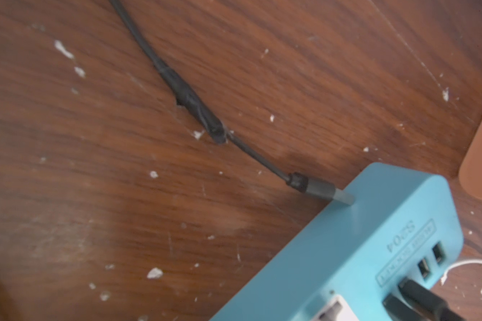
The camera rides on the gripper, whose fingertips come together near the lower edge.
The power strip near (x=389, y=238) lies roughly 6 cm from the fingertips.
